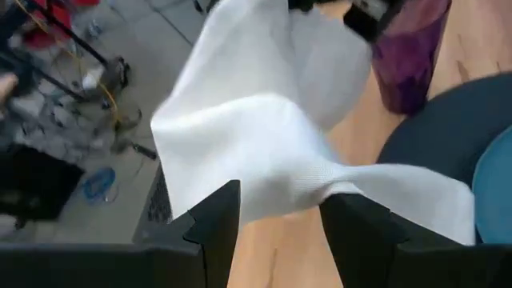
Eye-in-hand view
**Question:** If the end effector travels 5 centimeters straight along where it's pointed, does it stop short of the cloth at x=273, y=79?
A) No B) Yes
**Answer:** B

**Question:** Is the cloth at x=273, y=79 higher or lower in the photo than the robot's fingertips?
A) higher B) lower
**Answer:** A

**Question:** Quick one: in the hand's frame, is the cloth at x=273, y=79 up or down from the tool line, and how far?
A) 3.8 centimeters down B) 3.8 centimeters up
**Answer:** B

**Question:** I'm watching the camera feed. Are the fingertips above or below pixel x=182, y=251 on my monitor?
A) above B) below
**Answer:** A

